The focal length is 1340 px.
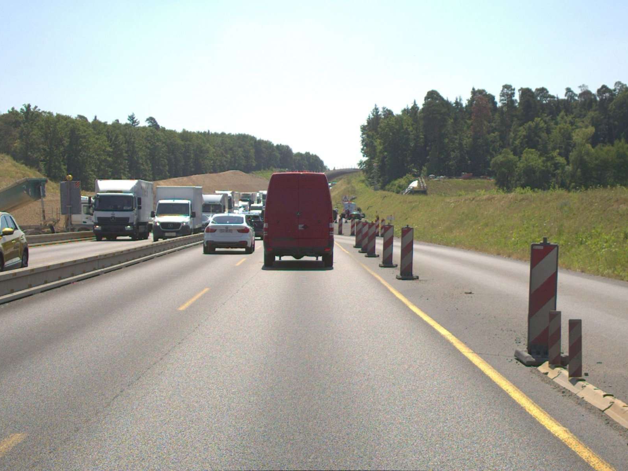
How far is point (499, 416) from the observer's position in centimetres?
1021

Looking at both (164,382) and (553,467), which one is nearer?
(553,467)

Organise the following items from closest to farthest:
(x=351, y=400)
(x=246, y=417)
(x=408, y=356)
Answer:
1. (x=246, y=417)
2. (x=351, y=400)
3. (x=408, y=356)

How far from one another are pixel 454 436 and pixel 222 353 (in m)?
5.75

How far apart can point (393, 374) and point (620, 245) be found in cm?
3797

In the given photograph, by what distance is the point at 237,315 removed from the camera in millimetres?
19760

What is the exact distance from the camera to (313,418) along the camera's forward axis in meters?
9.98

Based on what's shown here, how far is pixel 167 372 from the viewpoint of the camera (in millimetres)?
12938

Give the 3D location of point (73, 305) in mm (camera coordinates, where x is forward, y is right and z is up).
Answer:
(21927, -3917, -1125)

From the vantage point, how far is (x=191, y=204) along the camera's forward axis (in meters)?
73.2

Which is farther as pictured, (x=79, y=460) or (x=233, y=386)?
(x=233, y=386)

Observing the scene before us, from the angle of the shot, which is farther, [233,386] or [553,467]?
[233,386]

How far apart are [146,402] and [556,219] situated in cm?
5672

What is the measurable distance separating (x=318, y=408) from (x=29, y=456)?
288cm

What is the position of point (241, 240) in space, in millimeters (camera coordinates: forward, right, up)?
(48650, -2640, -168)

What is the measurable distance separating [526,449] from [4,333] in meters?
9.64

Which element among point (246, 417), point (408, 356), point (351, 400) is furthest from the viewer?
point (408, 356)

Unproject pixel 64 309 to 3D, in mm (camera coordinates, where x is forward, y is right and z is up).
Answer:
(20914, -3881, -1142)

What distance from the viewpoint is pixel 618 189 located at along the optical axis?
207ft

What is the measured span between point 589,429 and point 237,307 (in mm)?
12431

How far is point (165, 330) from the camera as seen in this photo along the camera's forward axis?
686 inches

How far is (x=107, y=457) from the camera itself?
27.7 ft

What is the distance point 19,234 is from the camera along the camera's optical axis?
2841cm
